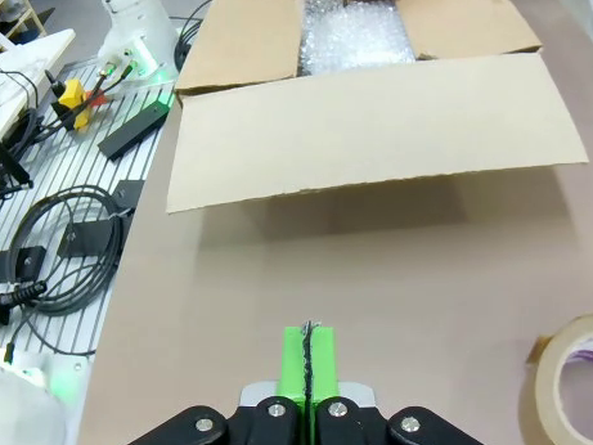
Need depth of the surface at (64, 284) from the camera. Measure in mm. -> 645 mm.
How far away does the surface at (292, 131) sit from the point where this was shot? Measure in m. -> 0.375 m.
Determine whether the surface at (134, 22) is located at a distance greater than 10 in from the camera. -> Yes.
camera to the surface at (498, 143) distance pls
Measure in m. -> 0.327 m.
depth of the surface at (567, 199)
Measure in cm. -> 38.8 cm.
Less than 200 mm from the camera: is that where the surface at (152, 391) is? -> No.
